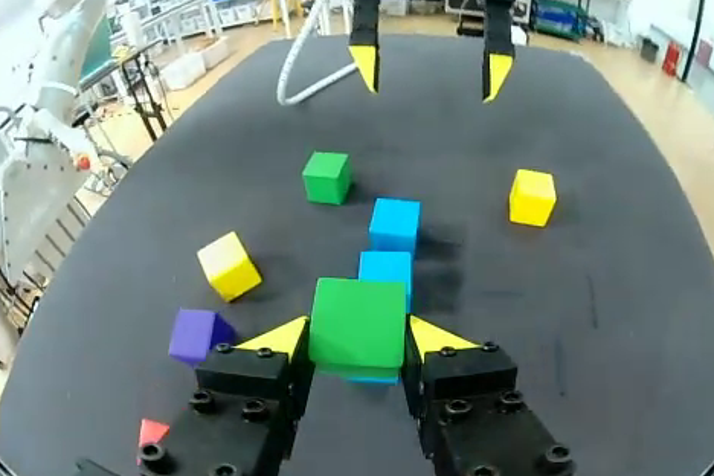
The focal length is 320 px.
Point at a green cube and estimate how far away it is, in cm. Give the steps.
Pixel: (325, 173)
Endpoints: (326, 153), (326, 203)
Span in the image = 203 - 153 = 50 px
True span ≈ 4.1 cm
Depth = focal length · true span / span in the image = 320 · 4.1 / 50 = 26.2 cm
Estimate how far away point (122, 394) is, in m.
0.15
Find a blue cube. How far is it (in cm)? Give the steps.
Pixel: (394, 226)
Endpoints: (371, 223), (417, 228)
Span in the image = √((417 - 371)² + (228 - 223)²) = 46 px
True span ≈ 2.9 cm
Depth = focal length · true span / span in the image = 320 · 2.9 / 46 = 20.2 cm
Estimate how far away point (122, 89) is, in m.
2.54
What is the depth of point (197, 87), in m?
2.45
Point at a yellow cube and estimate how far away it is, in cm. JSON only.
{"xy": [231, 272], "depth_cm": 19.2}
